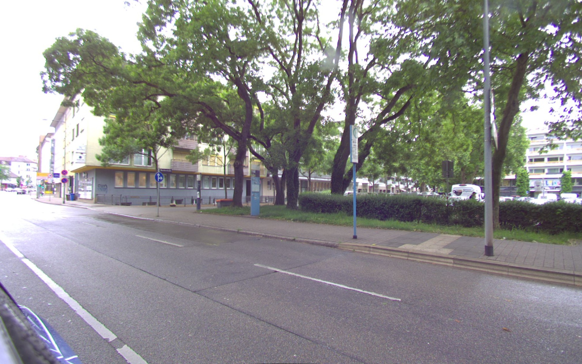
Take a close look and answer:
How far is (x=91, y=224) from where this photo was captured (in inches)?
556

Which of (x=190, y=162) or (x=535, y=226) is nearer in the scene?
(x=535, y=226)

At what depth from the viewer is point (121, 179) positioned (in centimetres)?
3399

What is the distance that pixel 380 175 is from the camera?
2289 cm

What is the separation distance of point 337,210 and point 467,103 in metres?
7.88

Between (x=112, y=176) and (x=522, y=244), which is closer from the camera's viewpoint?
(x=522, y=244)

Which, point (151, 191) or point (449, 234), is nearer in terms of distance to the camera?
point (449, 234)

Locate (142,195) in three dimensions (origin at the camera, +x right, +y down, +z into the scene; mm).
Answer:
(-17064, 1625, 35719)

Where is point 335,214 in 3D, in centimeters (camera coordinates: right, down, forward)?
(230, 151, 1423)

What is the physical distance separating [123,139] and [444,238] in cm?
2315

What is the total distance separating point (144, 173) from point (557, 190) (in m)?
95.6

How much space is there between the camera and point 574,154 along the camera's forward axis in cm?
7624

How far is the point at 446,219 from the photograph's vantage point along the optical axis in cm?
1299

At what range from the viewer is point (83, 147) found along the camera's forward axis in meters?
30.4

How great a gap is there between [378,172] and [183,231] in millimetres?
15805

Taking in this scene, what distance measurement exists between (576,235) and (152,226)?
15.5 metres

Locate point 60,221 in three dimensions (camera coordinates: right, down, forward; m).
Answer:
(-11.42, 1.97, 15.27)

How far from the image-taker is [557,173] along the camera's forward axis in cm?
7731

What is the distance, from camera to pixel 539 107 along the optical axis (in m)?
15.8

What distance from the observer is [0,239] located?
9000 mm

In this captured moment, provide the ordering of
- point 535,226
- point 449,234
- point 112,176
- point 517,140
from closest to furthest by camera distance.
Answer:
point 449,234 → point 535,226 → point 112,176 → point 517,140

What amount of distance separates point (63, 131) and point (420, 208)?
64.1m

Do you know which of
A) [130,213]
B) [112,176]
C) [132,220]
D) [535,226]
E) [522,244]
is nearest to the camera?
[522,244]
